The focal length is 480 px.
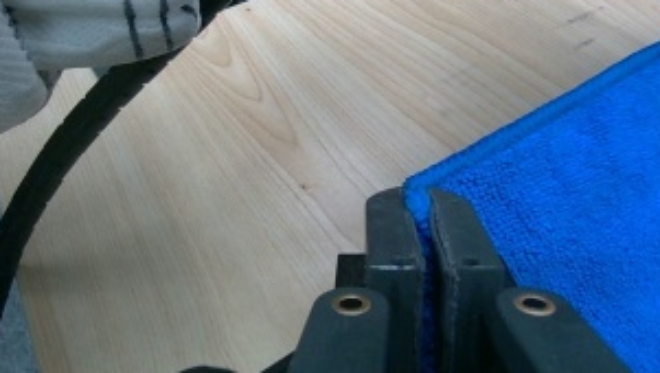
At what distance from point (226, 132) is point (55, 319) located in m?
0.109

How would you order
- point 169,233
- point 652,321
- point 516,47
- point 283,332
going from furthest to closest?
1. point 516,47
2. point 169,233
3. point 283,332
4. point 652,321

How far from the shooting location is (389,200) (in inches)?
3.98

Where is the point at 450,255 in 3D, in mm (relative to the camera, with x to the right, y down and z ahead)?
(20, 11, 77)

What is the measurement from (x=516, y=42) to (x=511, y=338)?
9.66 inches

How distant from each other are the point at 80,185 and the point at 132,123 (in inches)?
1.69

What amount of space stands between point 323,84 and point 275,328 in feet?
0.456

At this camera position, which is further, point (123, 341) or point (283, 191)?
point (283, 191)

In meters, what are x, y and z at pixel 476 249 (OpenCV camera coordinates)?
(0.025, 0.011, 0.079)

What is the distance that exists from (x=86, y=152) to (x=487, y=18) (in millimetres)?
236

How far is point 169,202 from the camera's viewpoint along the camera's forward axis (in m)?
0.219

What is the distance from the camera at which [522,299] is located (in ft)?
0.223

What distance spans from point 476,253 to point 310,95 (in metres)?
0.192

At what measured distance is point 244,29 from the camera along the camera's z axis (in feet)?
1.005

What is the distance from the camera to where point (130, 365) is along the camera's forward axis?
17.2 centimetres

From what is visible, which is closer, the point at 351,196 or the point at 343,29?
the point at 351,196

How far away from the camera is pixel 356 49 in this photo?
0.917 ft

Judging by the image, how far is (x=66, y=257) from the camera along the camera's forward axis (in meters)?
0.206

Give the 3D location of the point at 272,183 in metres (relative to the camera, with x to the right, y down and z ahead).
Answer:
(-0.025, -0.001, 0.219)

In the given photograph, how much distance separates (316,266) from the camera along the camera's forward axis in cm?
18.8

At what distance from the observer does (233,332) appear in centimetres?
17.5

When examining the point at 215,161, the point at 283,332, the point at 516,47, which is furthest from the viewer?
the point at 516,47

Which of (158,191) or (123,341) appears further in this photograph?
(158,191)
